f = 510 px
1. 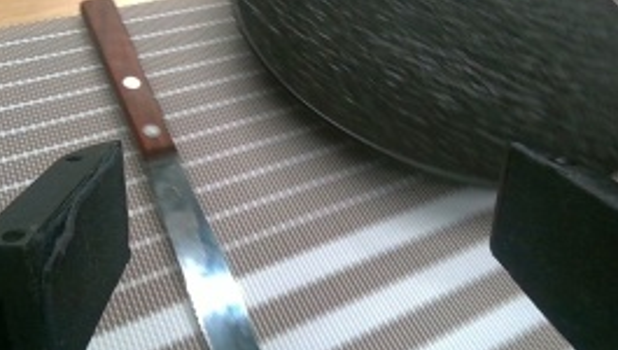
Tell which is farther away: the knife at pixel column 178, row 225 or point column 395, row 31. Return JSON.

{"result": "point column 395, row 31"}

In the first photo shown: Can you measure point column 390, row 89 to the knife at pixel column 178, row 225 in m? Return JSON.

{"result_m": 0.112}

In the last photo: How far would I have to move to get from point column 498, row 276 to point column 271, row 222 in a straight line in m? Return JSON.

{"result_m": 0.086}

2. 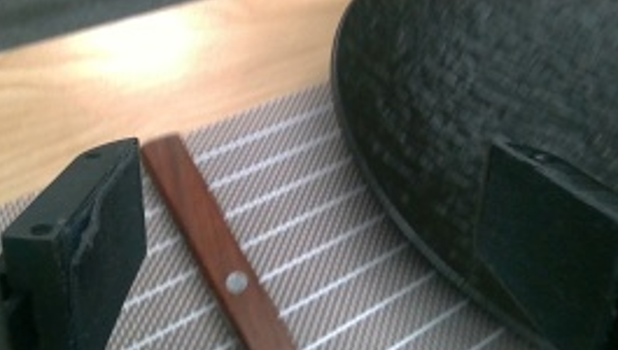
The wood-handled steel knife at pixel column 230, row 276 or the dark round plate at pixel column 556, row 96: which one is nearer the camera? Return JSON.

{"result": "wood-handled steel knife"}

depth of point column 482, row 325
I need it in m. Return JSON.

{"result_m": 0.169}

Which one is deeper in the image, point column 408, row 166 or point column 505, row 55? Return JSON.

{"result": "point column 505, row 55"}

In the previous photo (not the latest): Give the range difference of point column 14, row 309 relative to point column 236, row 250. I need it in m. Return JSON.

{"result_m": -0.114}

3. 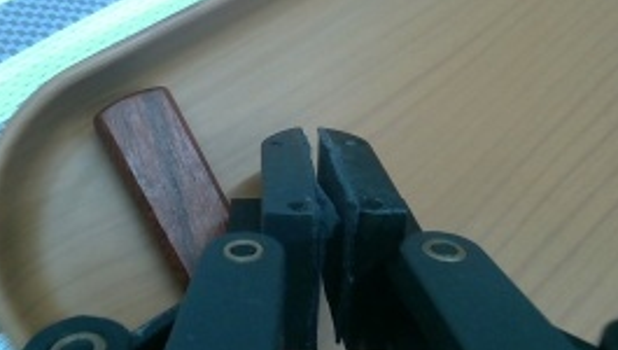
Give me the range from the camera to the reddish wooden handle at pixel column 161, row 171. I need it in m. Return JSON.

{"result_m": 0.096}

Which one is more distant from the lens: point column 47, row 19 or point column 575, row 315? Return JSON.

{"result": "point column 575, row 315"}

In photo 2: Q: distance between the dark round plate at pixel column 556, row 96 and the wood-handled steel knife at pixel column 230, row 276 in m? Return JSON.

{"result_m": 0.161}

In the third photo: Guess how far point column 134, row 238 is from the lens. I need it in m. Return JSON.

{"result_m": 0.098}

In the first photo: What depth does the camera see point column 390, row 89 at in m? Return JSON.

{"result_m": 0.227}

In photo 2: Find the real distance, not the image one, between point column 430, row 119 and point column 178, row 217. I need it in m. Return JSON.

{"result_m": 0.102}

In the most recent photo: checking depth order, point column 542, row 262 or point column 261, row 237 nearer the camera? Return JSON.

{"result": "point column 261, row 237"}

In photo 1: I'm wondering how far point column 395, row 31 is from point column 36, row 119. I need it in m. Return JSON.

{"result_m": 0.173}

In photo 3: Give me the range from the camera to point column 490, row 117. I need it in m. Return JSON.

{"result_m": 0.141}

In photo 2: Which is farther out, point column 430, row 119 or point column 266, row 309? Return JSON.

{"result": "point column 430, row 119"}

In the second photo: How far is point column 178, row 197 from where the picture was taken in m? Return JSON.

{"result_m": 0.162}

